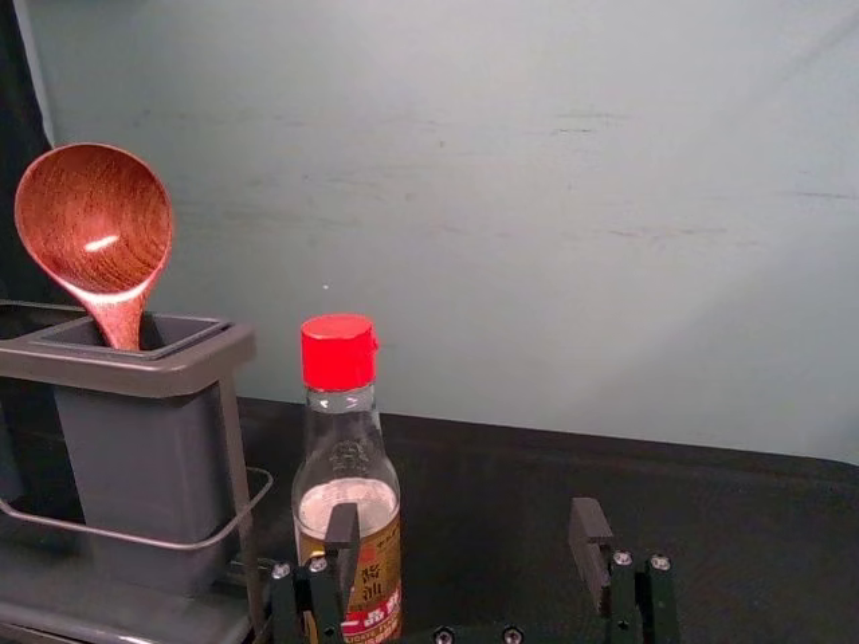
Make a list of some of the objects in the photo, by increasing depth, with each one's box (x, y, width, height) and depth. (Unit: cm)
1. gray utensil holder: [0, 314, 255, 282], 21.1 cm
2. glass bottle with red cap: [293, 314, 108, 330], 21.6 cm
3. wooden spoon: [15, 144, 158, 206], 23.9 cm

